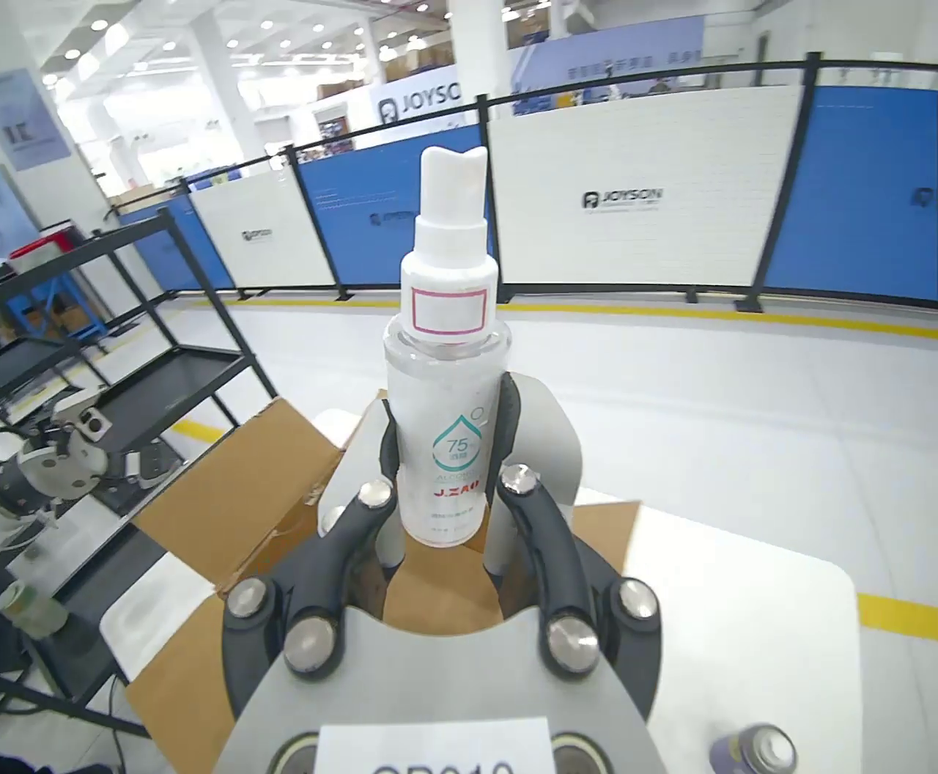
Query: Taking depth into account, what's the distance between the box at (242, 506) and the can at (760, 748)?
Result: 56.9 cm
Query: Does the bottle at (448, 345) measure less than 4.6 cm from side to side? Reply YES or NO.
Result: YES
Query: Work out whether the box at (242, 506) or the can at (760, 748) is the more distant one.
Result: the box
